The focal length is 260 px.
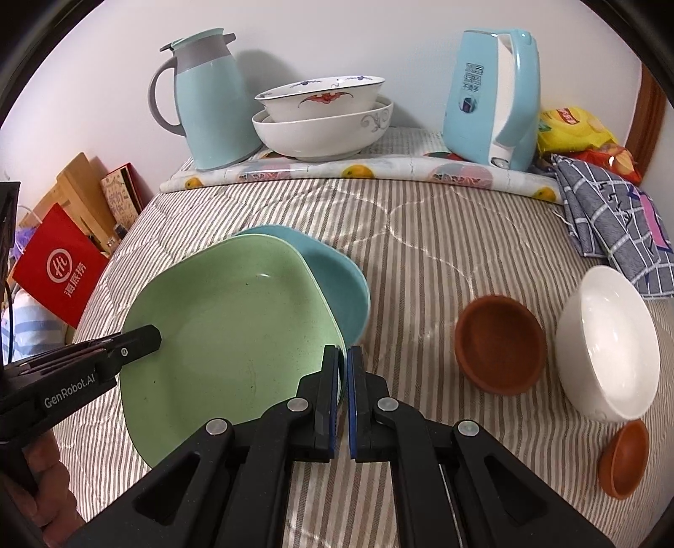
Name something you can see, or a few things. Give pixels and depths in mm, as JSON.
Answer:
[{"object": "striped quilt", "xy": [421, 236], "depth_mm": 234}, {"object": "green plate", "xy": [236, 321], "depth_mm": 165}, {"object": "blue plate", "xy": [337, 278], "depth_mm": 181}, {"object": "brown bowl", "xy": [501, 344], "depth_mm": 155}]

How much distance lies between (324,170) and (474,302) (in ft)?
0.739

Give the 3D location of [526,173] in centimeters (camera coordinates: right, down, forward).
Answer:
(23.4, -14.4, 24.5)

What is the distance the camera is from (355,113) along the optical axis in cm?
26.1

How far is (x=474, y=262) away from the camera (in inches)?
8.38

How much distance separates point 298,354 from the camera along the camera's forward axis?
0.477 ft

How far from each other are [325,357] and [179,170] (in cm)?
48.4

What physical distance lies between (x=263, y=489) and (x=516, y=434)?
0.565 ft

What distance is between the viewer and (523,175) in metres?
0.241

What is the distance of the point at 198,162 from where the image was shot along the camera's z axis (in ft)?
1.133

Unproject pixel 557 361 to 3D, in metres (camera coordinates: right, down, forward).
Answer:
(0.157, 0.054, 0.134)

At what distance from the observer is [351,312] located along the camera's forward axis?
6.43 inches

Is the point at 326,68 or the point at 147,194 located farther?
the point at 147,194

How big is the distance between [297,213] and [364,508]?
270 mm

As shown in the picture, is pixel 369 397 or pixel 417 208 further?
pixel 417 208

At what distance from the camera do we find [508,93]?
0.605 ft

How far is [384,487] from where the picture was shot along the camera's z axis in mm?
124

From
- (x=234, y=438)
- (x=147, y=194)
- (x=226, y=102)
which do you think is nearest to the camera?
(x=234, y=438)
